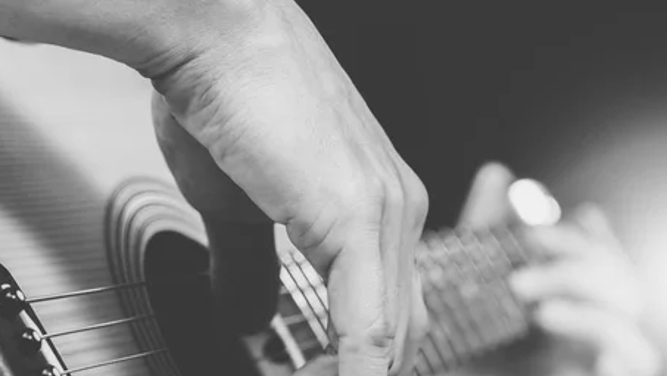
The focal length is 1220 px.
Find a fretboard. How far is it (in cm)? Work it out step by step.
Position in the image: (448, 297)
Endpoints: (280, 311), (510, 291)
Apparent size = √((510 - 280)² + (311 - 291)²) = 231 px
True size ≈ 17.0 cm
Depth = focal length × true size / apparent size = 1220 × 17.0 / 231 = 89.8 cm
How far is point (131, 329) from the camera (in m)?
0.638
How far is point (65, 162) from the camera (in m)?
0.670
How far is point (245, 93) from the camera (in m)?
0.567
